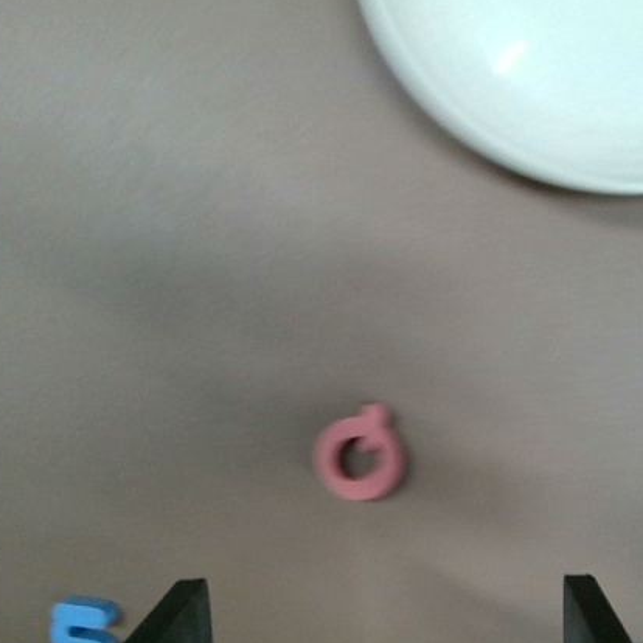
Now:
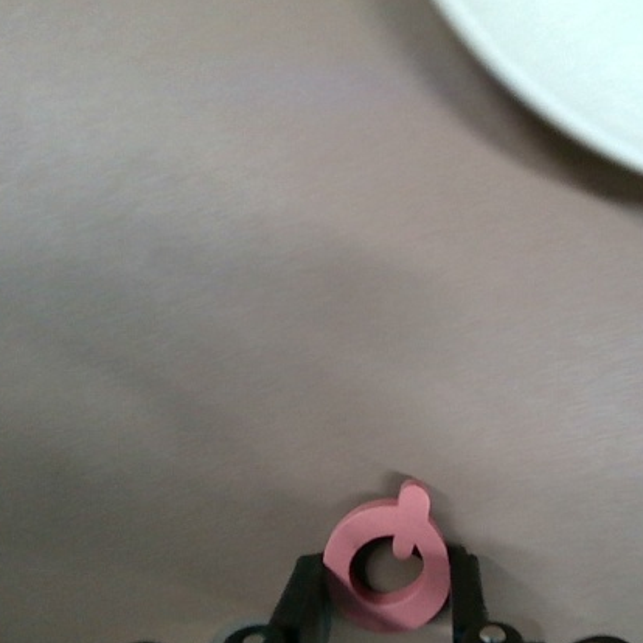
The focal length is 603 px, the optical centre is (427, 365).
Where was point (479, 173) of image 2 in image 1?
[435, 177]
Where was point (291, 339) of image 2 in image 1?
[307, 297]
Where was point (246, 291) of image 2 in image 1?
[277, 265]
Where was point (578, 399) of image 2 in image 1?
[507, 338]
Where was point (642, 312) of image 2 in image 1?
[554, 274]
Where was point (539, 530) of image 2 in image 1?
[480, 431]
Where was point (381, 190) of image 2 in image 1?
[367, 192]
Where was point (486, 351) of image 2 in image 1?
[442, 304]
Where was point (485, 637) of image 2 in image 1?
on the gripper
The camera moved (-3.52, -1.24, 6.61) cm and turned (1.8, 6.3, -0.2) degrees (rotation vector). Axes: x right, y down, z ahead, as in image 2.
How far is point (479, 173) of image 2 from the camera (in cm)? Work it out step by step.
In image 1: (435, 177)
Lens distortion: small
Corrected for the turn = (435, 177) rotated by (-1.8, -6.3, 0.2) degrees = (369, 197)
Shift in x = 369 - 479 = -110 px
Pixels from centre = 369 - 427 = -58 px
Depth = (focal length * move right - pixels from centre * move ahead) / shift = (603 * (-3.52) - (-58) * 6.61) / (-110) = (-2122.56 - (-383.38)) / (-110) = -1739.18 / (-110) = 15.8 cm
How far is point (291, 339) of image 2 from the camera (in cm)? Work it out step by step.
In image 1: (307, 297)
Lens distortion: small
Corrected for the turn = (307, 297) rotated by (-1.8, -6.3, 0.2) degrees = (237, 314)
Shift in x = 237 - 291 = -54 px
Pixels from centre = 237 - 427 = -190 px
Depth = (focal length * move right - pixels from centre * move ahead) / shift = (603 * (-3.52) - (-190) * 6.61) / (-54) = (-2122.56 - (-1255.9)) / (-54) = -866.66 / (-54) = 16.0 cm
